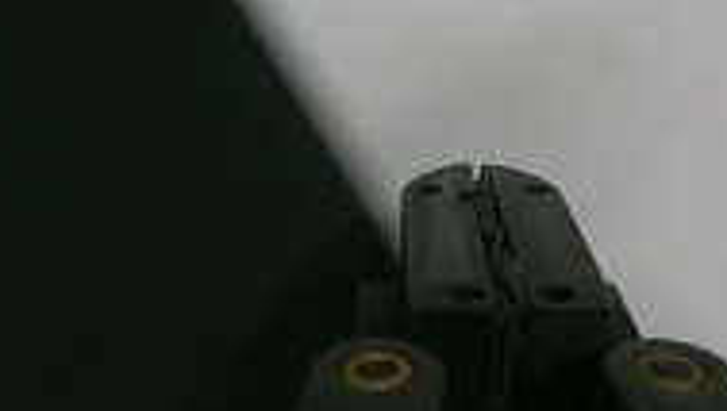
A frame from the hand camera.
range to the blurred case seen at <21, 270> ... 0.109 meters
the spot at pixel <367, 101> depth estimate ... 0.140 meters
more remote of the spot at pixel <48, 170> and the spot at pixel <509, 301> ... the spot at pixel <48, 170>
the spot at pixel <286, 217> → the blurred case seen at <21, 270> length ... 0.035 meters
